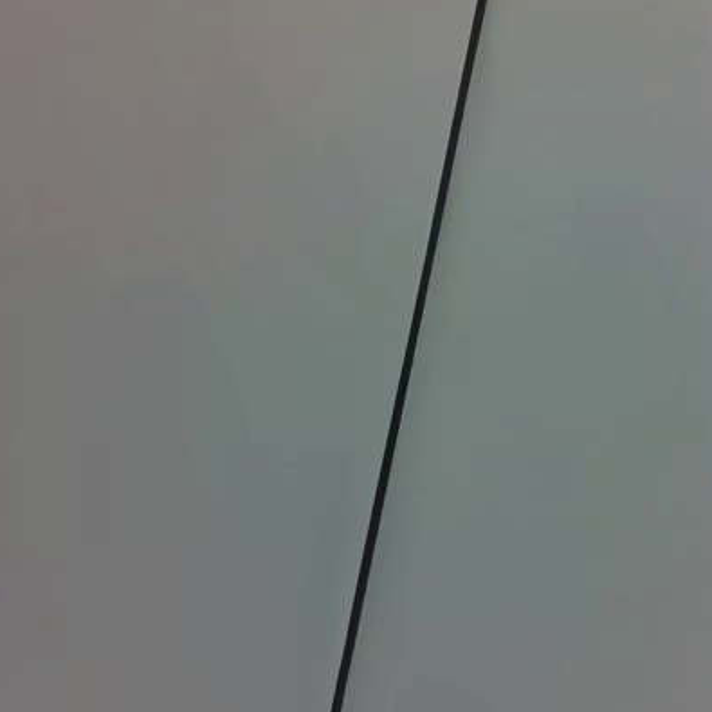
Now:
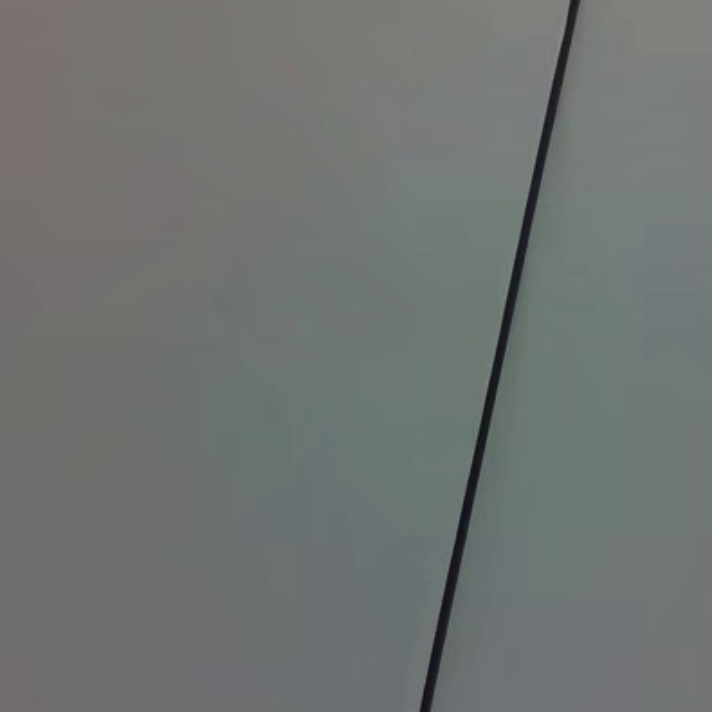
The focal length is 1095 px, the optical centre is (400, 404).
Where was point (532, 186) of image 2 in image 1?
[459, 101]
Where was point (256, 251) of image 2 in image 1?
[191, 164]
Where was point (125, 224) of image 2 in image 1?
[61, 137]
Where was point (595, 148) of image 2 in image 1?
[519, 64]
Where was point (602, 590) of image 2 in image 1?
[527, 485]
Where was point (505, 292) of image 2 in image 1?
[434, 205]
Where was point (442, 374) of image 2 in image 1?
[374, 283]
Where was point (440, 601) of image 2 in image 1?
[375, 498]
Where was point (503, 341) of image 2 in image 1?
[433, 252]
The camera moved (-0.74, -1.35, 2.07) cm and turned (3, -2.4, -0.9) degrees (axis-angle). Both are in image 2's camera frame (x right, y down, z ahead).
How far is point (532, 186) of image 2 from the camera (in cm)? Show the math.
In image 1: (459, 101)
Lens distortion: small
Corrected for the turn = (459, 101) rotated by (-3, 2.4, 0.9) degrees = (508, 162)
Parallax in x = 508 - 532 = -24 px
Pixels from centre = 508 - 400 = 108 px
Depth = (focal length * move right - pixels from centre * move ahead) / parallax = (1095 * (-0.74) - 108 * 2.07) / (-24) = (-810.3 - 223.56) / (-24) = -1033.86 / (-24) = 43.1 cm
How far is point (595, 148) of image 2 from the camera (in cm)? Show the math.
In image 1: (519, 64)
Lens distortion: small
Corrected for the turn = (519, 64) rotated by (-3, 2.4, 0.9) degrees = (568, 126)
Parallax in x = 568 - 595 = -27 px
Pixels from centre = 568 - 400 = 168 px
Depth = (focal length * move right - pixels from centre * move ahead) / parallax = (1095 * (-0.74) - 168 * 2.07) / (-27) = (-810.3 - 347.76) / (-27) = -1158.06 / (-27) = 42.9 cm
